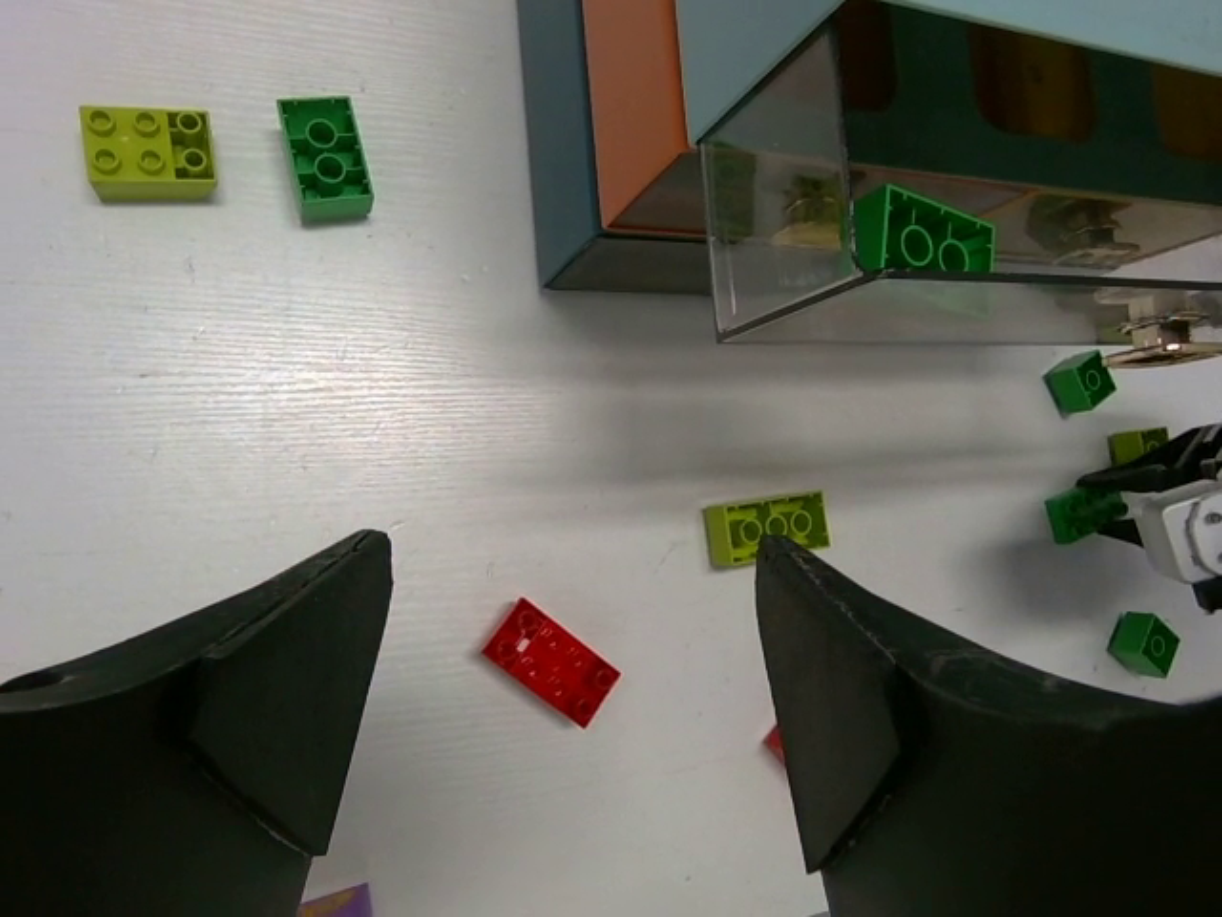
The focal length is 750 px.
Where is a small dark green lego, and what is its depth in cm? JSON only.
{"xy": [1142, 644], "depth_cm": 49.5}
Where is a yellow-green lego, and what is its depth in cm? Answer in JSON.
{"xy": [146, 153], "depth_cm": 30.6}
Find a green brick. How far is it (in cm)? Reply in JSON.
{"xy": [325, 148], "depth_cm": 33.2}
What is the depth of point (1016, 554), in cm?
49.0
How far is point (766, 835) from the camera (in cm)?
40.3
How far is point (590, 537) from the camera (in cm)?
38.3
